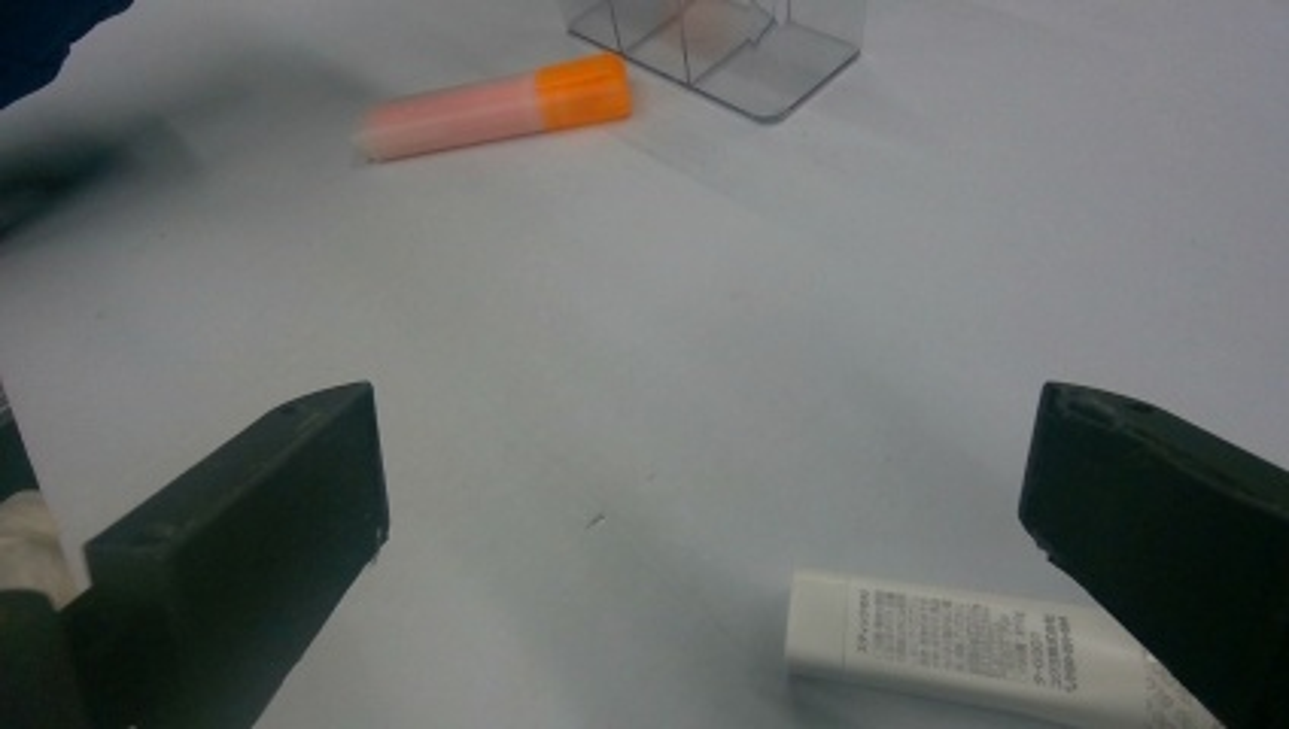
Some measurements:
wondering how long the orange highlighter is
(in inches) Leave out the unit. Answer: 4.4
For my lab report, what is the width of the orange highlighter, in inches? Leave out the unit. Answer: 0.9
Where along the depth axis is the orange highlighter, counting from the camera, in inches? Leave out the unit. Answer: 10.1
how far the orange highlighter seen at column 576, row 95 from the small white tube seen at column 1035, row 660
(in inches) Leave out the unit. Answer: 9.1
